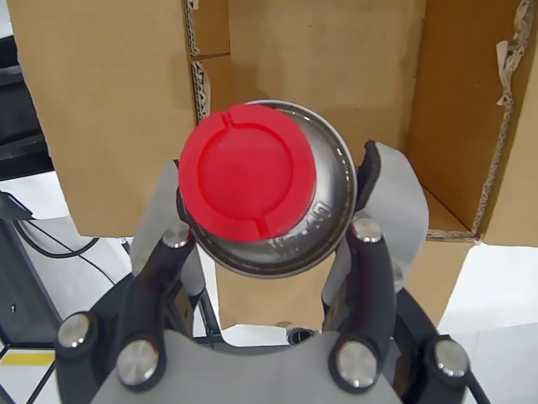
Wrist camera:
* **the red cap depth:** 3.2 inches
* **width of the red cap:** 1.5 inches
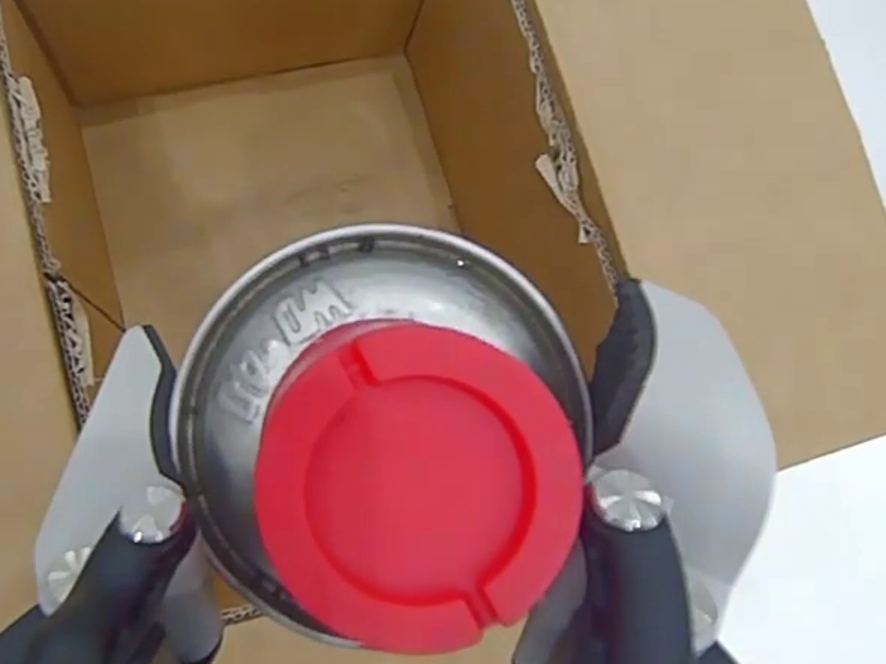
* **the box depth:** 15.2 inches
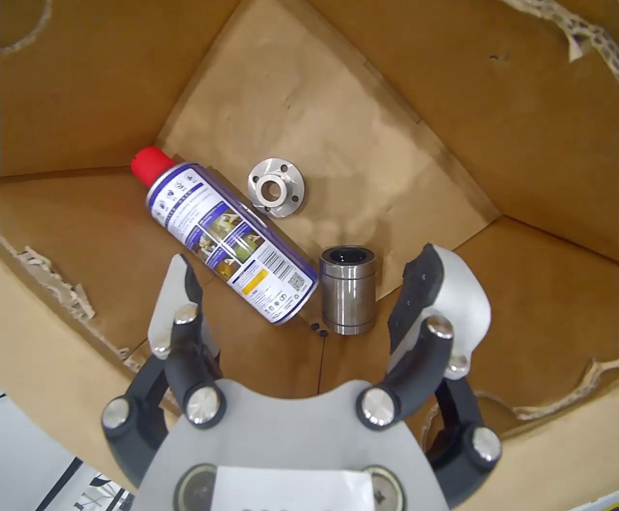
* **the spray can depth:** 7.3 inches
